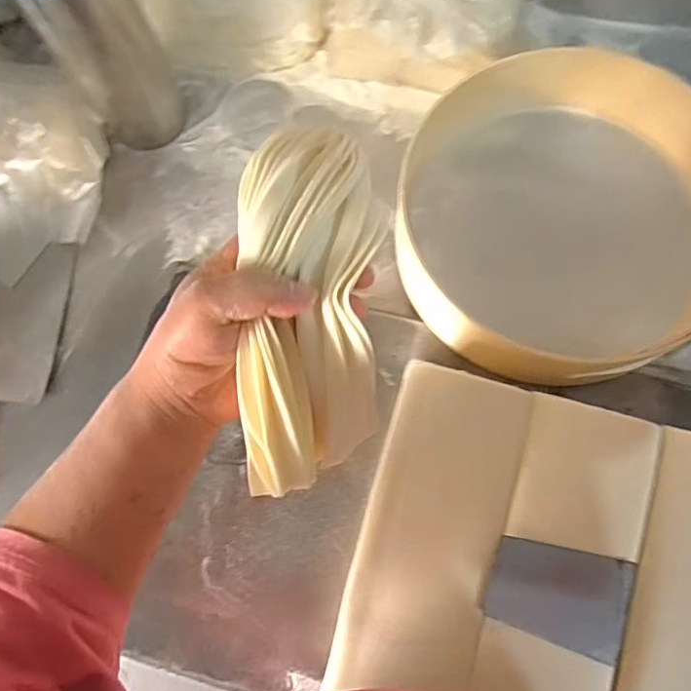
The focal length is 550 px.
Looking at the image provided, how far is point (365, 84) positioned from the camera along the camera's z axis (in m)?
0.60

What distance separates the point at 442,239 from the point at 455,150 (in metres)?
0.09

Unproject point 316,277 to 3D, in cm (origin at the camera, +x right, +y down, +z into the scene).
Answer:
(-1.5, -3.5, 29.4)

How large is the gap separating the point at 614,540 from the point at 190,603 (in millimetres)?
353

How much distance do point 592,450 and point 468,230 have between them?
274 mm

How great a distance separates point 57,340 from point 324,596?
355 millimetres

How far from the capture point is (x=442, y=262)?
23.50 inches

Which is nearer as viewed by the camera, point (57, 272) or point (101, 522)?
point (101, 522)

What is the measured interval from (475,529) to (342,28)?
1.533ft

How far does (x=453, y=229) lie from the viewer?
58.9cm

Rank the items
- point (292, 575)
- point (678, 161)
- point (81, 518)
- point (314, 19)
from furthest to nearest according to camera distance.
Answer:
point (314, 19)
point (678, 161)
point (292, 575)
point (81, 518)

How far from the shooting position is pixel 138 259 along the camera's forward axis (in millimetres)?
568

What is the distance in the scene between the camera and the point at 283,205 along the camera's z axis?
0.29 m

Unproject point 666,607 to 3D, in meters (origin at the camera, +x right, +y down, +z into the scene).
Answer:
(0.231, 0.189, 0.387)

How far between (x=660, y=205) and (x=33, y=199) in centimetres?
62.5

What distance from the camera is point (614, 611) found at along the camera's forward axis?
1.273 feet

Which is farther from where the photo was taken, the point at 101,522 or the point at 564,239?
the point at 564,239

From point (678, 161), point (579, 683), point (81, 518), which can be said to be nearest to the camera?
point (81, 518)

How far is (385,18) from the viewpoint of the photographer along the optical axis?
20.46 inches

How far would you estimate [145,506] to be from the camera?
29.4 centimetres

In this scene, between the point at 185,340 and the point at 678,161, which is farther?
the point at 678,161

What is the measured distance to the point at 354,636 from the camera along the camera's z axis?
39.2 cm

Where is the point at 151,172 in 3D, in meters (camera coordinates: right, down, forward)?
(-0.203, -0.179, 0.593)
